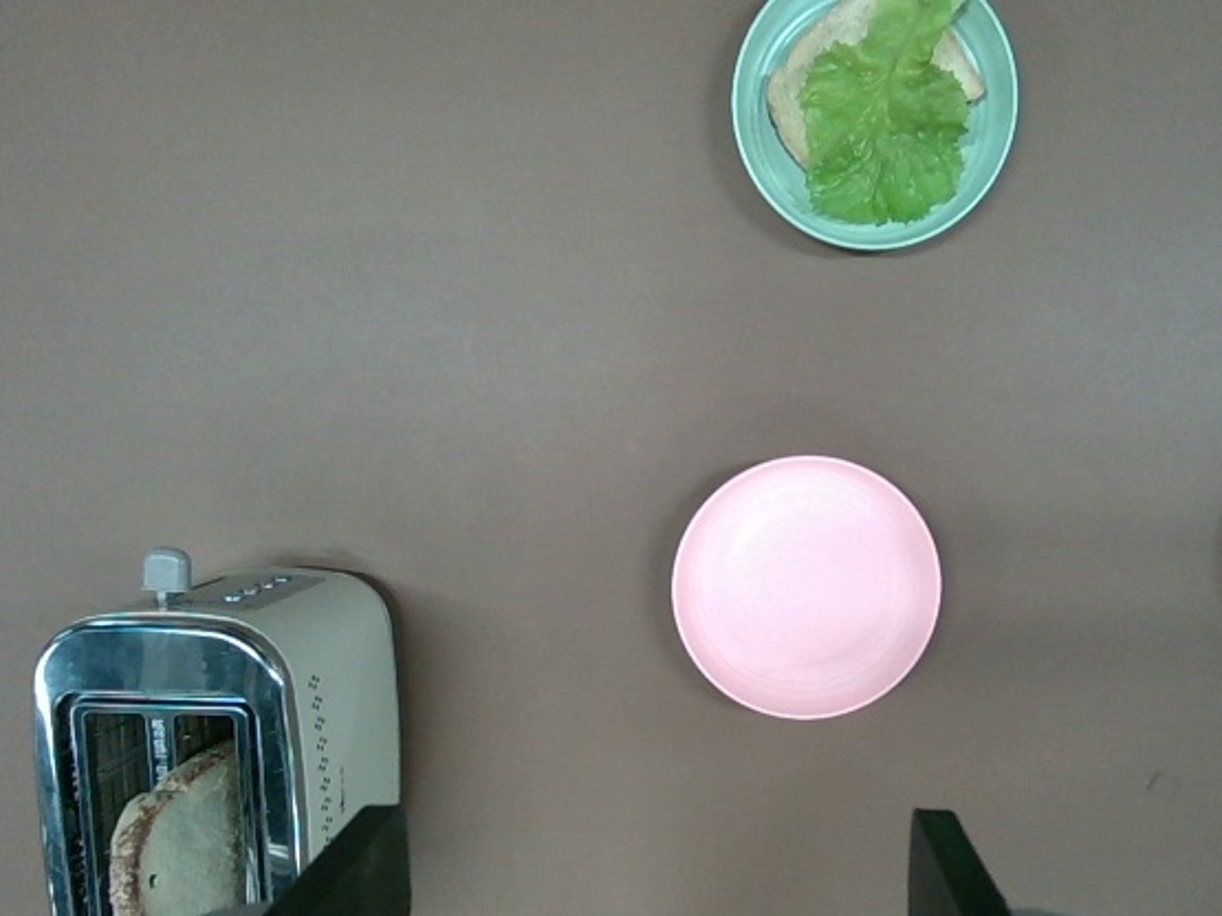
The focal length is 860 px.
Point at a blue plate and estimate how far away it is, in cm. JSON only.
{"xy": [985, 120], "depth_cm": 59.7}
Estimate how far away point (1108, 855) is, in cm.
68.6
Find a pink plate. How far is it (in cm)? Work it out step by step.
Pixel: (804, 589)
Opposite edges: (712, 682), (901, 493)
Size in the image = √((901 - 712)² + (682 - 493)²) = 267 px
Actual size ≈ 19.8 cm
Depth = focal length × actual size / size in the image = 860 × 19.8 / 267 = 63.8 cm
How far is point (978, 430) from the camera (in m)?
0.641
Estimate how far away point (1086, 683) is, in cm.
66.8
